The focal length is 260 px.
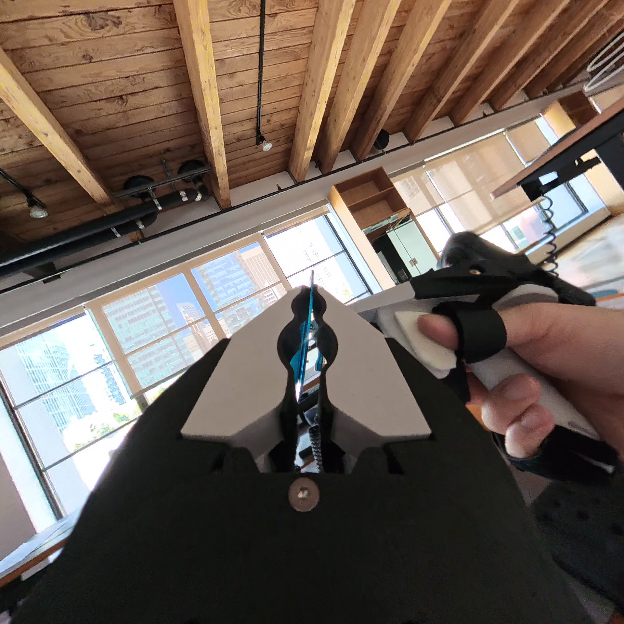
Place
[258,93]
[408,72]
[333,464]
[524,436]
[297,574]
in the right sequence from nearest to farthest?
[297,574] → [524,436] → [333,464] → [258,93] → [408,72]

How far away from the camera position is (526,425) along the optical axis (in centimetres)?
12.8

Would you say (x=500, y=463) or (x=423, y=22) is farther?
(x=423, y=22)

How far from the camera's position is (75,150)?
7.147ft

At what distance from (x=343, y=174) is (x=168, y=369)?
3.969 metres

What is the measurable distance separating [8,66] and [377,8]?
2835 millimetres

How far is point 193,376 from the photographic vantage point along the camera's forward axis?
3.17 inches

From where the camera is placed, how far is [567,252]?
4733mm

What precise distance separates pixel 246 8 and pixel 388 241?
2.887 m

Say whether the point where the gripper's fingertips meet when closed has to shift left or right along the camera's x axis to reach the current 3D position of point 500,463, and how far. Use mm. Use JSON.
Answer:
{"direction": "right", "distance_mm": 43}

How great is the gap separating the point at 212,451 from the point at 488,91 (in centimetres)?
657.6

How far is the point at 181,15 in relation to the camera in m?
1.793

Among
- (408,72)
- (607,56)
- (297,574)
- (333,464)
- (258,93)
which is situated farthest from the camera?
(607,56)

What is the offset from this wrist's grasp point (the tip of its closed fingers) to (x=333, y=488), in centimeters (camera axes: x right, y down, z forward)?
(0.5, 4.9, -10.2)

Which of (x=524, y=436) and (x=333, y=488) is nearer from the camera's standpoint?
(x=333, y=488)

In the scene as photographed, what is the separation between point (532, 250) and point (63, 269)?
6649mm

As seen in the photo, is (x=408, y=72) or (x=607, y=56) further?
(x=607, y=56)

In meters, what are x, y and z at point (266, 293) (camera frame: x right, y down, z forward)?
(-0.699, -0.281, 4.010)

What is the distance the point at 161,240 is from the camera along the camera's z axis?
350.2cm

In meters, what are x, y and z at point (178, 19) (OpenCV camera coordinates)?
(-0.958, -2.098, 1.875)

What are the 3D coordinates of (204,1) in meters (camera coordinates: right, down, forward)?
(-0.676, -1.946, 1.642)

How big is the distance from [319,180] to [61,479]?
5.194m

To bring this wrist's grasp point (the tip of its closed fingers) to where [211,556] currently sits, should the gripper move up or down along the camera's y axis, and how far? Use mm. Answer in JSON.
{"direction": "down", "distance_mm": 54}

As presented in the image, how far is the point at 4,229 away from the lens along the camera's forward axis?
265.6 centimetres

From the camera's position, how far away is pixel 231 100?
2632 millimetres

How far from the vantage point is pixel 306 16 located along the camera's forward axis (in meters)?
2.300

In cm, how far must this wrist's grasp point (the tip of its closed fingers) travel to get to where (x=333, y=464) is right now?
14.0
